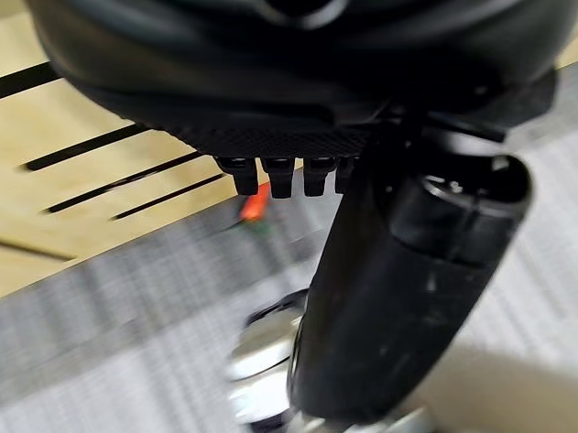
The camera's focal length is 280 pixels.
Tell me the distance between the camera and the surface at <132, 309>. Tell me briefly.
It's roughly 596 mm from the lens.
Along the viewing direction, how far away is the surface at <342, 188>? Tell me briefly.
Maybe 155 mm.
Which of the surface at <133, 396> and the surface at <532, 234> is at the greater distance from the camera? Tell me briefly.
The surface at <532, 234> lies farther out.
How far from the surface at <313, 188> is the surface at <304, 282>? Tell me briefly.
About 495 mm.
